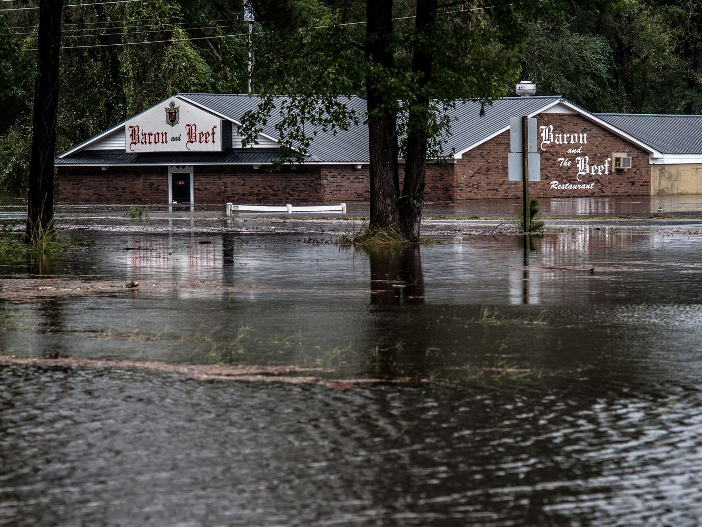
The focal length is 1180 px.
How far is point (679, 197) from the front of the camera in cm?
5594

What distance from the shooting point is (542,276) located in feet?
52.5

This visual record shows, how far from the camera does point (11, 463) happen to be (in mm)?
6027

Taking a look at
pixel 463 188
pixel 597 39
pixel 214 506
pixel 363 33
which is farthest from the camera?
pixel 597 39

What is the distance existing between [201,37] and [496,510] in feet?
213

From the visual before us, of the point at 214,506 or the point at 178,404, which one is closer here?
the point at 214,506

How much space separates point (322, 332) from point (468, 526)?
5687 mm

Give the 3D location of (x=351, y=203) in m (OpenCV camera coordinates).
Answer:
(0.00, -2.69, 52.88)

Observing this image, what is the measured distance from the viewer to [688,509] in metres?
5.21

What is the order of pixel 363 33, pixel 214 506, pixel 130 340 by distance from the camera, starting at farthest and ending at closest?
pixel 363 33 → pixel 130 340 → pixel 214 506

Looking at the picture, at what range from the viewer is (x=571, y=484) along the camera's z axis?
561 centimetres

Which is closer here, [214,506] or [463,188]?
[214,506]

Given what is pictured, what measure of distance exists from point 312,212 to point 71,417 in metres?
36.3

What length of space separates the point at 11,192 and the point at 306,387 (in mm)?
67885

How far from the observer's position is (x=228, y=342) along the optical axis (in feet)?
32.7

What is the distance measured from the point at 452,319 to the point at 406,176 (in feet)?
41.4

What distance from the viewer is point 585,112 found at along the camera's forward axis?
57758mm

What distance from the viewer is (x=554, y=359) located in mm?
9130

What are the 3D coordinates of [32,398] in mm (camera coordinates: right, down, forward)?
(-2069, 875, 7653)

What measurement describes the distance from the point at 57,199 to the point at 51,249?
44.5m

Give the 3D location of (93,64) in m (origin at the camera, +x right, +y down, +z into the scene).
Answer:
(-14.37, -11.12, 65.65)

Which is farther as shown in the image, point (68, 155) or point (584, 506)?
point (68, 155)

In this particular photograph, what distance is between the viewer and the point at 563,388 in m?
7.94
